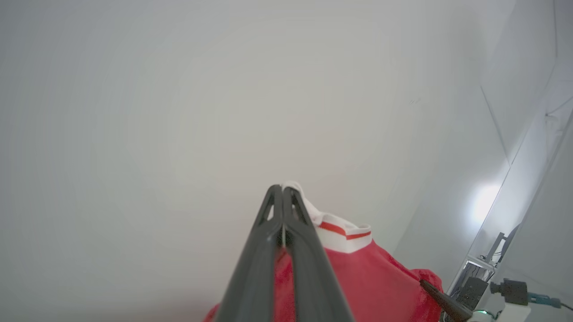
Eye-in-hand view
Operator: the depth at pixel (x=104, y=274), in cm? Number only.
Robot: 24.0
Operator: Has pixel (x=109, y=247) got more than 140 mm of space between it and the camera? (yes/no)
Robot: Yes
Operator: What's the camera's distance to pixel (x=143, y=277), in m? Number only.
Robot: 0.260
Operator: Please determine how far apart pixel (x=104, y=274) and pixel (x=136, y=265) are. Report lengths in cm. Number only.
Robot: 3.3
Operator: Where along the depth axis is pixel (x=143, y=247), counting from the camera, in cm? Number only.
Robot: 25.2
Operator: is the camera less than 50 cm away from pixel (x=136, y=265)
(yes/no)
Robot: Yes
